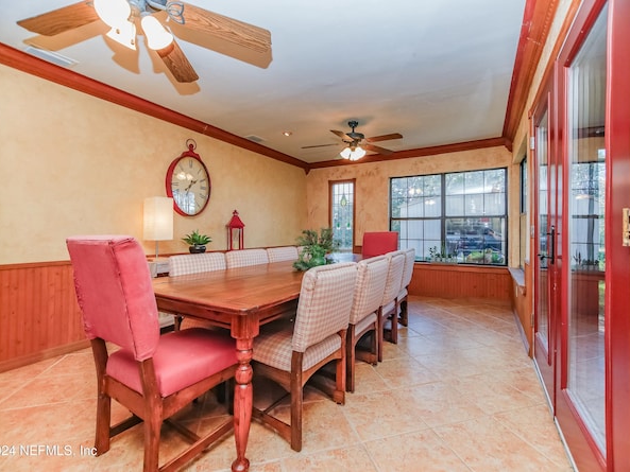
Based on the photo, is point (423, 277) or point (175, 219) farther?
point (423, 277)

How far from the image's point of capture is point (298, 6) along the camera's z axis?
1.98m

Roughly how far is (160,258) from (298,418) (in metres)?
2.62

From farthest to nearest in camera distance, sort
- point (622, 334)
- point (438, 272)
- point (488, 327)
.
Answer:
point (438, 272) → point (488, 327) → point (622, 334)

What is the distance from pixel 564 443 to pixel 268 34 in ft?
9.16

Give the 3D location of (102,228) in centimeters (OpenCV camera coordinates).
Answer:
(-220, -8, 312)

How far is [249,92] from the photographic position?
3228 mm

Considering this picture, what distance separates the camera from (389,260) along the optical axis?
7.96ft

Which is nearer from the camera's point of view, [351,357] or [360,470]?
[360,470]

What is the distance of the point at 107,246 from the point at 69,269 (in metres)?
2.35

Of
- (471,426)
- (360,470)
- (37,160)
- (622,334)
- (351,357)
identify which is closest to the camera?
(622,334)

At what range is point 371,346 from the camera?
2.78m

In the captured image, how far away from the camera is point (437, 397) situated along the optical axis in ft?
6.89

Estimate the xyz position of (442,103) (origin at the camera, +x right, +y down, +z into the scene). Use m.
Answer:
(1.47, -1.53, 3.46)

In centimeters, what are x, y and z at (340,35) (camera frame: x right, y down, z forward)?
(19, -152, 228)

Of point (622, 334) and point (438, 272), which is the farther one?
point (438, 272)

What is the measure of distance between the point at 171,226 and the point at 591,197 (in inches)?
139

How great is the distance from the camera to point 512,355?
9.00 feet

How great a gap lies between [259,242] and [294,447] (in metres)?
3.93

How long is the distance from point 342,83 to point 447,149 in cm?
292

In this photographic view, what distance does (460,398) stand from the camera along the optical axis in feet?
6.82

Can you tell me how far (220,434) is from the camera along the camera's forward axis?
1.58m

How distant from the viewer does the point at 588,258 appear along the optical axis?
1426mm
